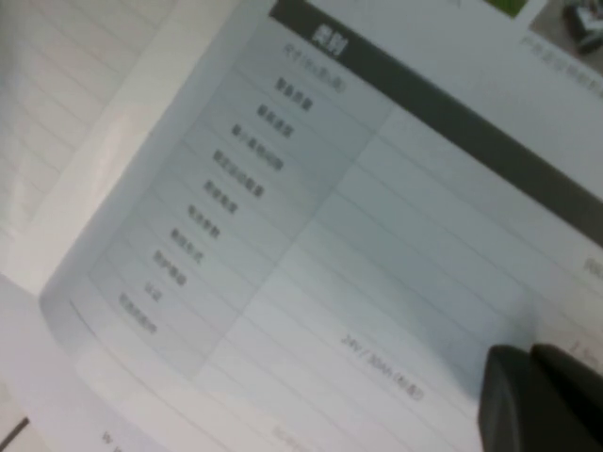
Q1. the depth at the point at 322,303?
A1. 0.144 m

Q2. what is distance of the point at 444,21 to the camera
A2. 0.140 m

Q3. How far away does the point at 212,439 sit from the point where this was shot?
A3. 0.153 m

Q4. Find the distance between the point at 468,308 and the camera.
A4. 0.132 m

